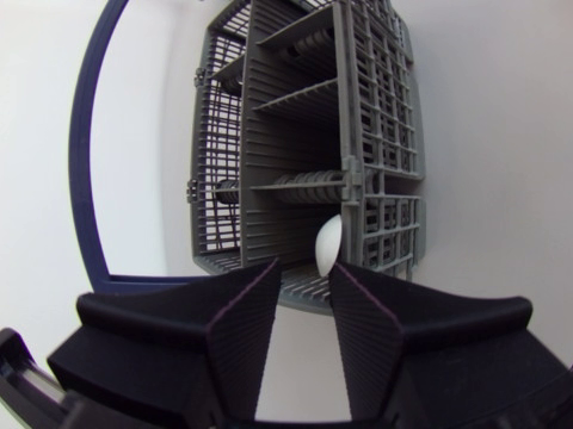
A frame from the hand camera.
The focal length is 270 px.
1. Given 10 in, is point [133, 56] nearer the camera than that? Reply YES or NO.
NO.
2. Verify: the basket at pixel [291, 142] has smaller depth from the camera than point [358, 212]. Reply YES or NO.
NO.
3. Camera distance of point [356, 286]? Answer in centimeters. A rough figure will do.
Roughly 7 cm.
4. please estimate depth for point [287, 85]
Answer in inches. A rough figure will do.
Roughly 7 in.
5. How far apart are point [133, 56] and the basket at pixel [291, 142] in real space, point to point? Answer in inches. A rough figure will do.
Roughly 28 in.
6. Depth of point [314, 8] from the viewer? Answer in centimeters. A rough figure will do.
Roughly 18 cm.
